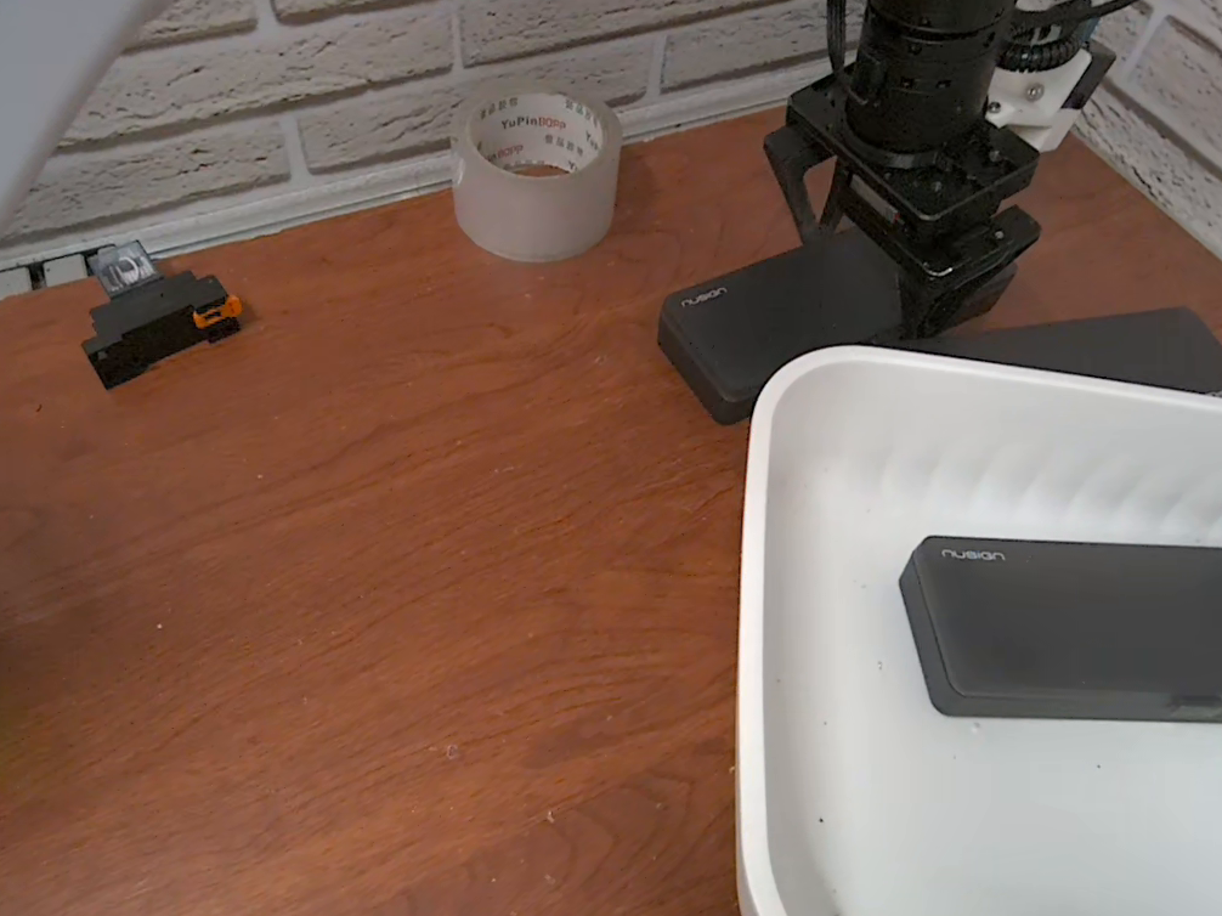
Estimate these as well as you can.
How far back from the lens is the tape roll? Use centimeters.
The tape roll appears at a camera distance of 50cm.
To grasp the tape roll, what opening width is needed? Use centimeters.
The estimated width of the tape roll is 9cm.
